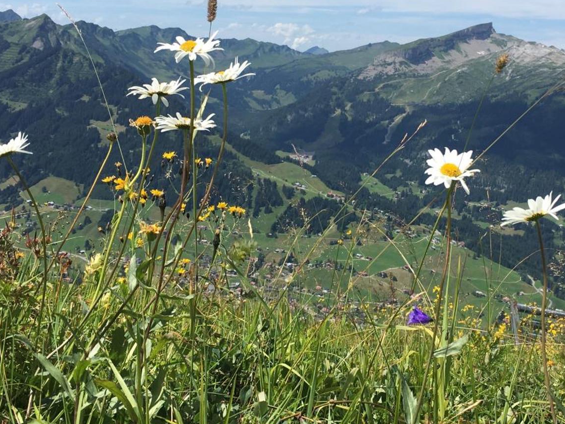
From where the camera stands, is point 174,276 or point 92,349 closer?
point 92,349

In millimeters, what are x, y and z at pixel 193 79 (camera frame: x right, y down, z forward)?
(-322, -488, 2099)

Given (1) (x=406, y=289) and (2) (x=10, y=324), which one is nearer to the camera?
(2) (x=10, y=324)

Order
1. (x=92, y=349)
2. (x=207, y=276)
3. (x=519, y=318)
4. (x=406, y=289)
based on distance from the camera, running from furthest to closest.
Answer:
(x=519, y=318) → (x=406, y=289) → (x=207, y=276) → (x=92, y=349)

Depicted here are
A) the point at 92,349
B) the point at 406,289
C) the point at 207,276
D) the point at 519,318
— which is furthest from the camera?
the point at 519,318

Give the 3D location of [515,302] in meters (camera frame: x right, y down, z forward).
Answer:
(2.15, 0.83, 5.23)

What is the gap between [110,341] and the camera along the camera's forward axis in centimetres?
253

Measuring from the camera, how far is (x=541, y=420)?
2.55 meters

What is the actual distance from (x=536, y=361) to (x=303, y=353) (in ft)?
6.00

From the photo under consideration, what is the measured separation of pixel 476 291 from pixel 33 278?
127 inches

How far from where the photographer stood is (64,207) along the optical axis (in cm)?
422

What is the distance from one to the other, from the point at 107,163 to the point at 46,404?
3.78ft

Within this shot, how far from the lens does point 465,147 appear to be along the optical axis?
9.35 feet

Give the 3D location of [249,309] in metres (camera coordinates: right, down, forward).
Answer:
(-0.22, 0.68, 4.19)

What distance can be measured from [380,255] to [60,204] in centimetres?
271

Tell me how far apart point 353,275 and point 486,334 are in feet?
3.26

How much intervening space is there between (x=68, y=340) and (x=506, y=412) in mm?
1930

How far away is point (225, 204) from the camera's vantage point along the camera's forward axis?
4505 mm

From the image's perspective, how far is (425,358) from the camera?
2991 mm

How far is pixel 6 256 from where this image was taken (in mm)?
3359

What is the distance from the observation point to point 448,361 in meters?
2.71

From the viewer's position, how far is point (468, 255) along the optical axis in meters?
3.17
